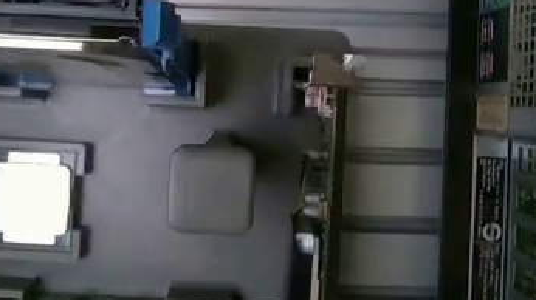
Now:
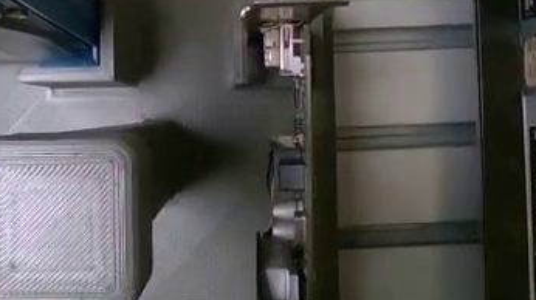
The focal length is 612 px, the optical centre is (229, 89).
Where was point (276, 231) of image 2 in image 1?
[305, 211]
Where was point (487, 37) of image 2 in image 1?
[453, 93]
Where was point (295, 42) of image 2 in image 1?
[327, 97]
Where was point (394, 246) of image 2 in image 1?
[379, 232]
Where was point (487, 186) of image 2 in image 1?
[445, 194]
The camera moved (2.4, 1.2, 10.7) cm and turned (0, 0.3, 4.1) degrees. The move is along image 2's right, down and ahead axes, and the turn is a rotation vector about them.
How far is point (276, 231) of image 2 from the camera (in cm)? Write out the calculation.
In image 1: (305, 211)
Lens distortion: small
Corrected for the turn = (305, 211) rotated by (0, -0.3, -4.1) degrees = (310, 205)
Shift in x = 310 - 276 = 34 px
Pixels from centre = 310 - 229 = 81 px
Depth = (focal length * move right - pixels from centre * move ahead) / shift = (612 * 2.4 - 81 * 10.7) / 34 = (1468.8 - 866.7) / 34 = 602.1 / 34 = 17.7 cm
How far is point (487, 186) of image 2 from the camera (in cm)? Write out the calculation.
In image 1: (445, 194)
Lens distortion: small
Corrected for the turn = (445, 194) rotated by (0, -0.3, -4.1) degrees = (448, 178)
Shift in x = 448 - 487 = -39 px
Pixels from centre = 448 - 229 = 219 px
Depth = (focal length * move right - pixels from centre * move ahead) / shift = (612 * 2.4 - 219 * 10.7) / (-39) = (1468.8 - 2343.3) / (-39) = -874.5 / (-39) = 22.4 cm
